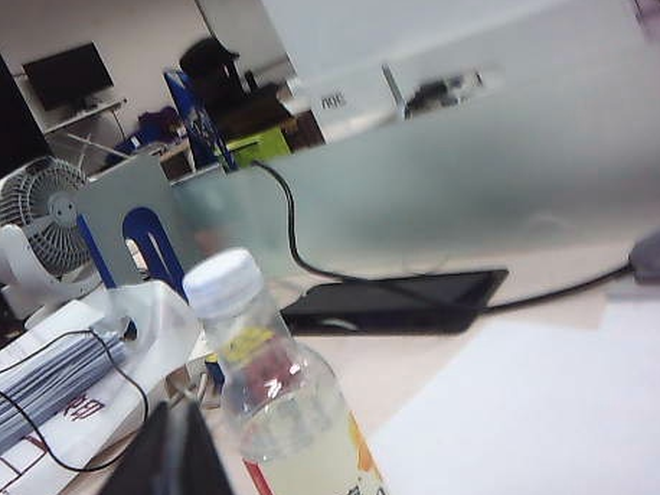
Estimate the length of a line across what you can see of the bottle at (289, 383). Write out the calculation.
True size ≈ 5.9 cm
Edges: (225, 413), (329, 365)
Size in pixels = √((329 - 225)² + (413 - 365)²) = 115 px
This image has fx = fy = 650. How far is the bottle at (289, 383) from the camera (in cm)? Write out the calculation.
Depth = focal length × true size / size in pixels = 650 × 5.9 / 115 = 33.3 cm
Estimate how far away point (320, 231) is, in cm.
85.4
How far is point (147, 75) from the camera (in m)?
4.786
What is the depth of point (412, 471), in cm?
43.8
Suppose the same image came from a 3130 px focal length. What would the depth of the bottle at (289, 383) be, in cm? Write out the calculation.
Depth = focal length × true size / size in pixels = 3130 × 5.9 / 115 = 160.6 cm
